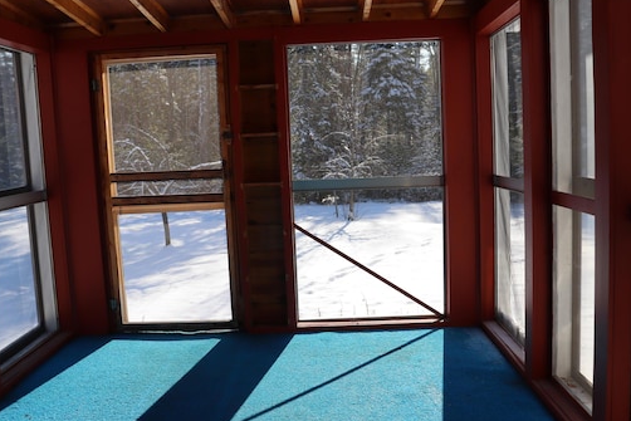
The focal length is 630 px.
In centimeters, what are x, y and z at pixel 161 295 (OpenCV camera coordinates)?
(-149, 83, 603)

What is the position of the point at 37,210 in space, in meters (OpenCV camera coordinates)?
(-2.48, 0.00, 5.55)

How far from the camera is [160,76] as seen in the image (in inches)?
228

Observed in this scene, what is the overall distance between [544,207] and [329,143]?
2303 mm

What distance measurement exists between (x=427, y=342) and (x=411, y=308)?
0.72 meters

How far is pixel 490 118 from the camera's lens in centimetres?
550

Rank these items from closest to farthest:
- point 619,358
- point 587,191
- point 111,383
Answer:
point 619,358
point 587,191
point 111,383

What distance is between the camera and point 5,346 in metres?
4.99

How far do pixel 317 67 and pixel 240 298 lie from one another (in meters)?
2.27

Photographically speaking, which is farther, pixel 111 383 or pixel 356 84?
pixel 356 84

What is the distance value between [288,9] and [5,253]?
313 cm

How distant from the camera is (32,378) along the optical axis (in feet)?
15.9

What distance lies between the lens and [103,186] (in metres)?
5.83

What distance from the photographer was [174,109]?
5.79 meters

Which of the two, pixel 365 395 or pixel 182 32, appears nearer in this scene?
pixel 365 395

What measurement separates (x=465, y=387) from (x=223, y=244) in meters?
2.65

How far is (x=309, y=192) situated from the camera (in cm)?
587

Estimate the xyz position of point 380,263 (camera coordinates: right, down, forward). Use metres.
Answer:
(0.65, 0.53, 6.25)

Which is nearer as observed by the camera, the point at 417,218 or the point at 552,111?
the point at 552,111

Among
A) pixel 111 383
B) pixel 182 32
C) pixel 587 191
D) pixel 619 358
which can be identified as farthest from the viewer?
pixel 182 32

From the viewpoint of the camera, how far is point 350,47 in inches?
228

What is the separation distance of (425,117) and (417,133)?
0.16 metres

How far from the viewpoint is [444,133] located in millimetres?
5656
